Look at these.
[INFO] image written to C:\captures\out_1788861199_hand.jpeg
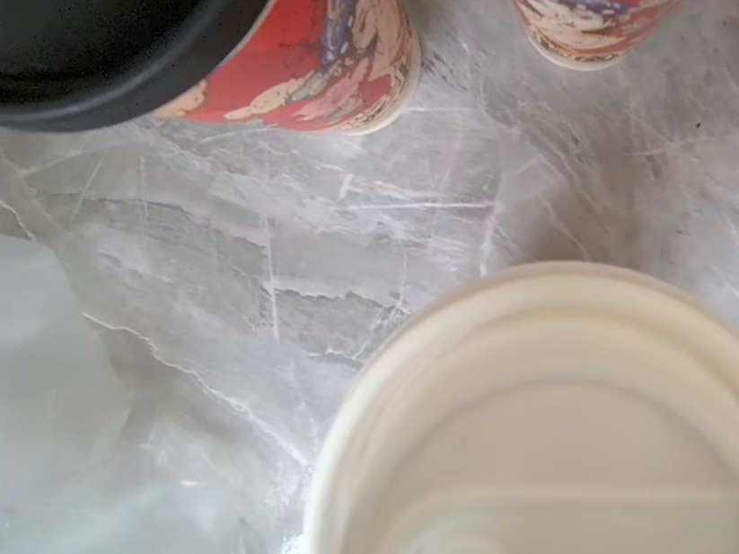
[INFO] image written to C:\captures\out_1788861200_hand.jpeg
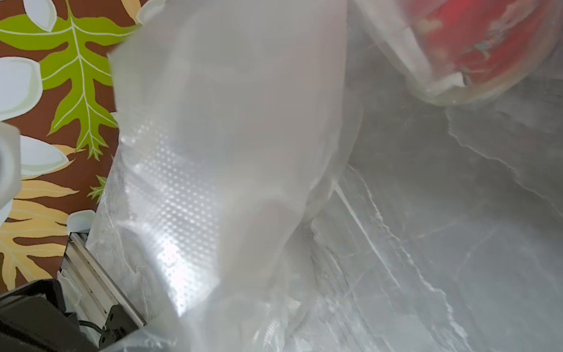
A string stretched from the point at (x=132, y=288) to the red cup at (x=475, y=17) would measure 17.6 inches.
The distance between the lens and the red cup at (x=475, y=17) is 6.6 inches.
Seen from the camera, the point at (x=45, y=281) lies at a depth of 5.6 inches.
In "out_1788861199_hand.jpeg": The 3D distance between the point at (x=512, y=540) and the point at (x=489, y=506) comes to 0.2 inches.
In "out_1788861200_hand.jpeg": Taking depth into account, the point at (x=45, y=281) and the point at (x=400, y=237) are 9.8 inches apart.
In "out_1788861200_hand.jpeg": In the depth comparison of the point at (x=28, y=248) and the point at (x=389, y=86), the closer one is the point at (x=389, y=86).
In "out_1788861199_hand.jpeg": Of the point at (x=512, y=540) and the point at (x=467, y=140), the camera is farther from the point at (x=467, y=140).
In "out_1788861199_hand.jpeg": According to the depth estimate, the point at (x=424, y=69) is 10.3 inches from the camera.
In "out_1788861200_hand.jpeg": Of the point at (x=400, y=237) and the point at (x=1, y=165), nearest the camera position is the point at (x=1, y=165).
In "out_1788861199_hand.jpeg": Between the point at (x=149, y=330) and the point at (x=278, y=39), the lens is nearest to the point at (x=278, y=39).
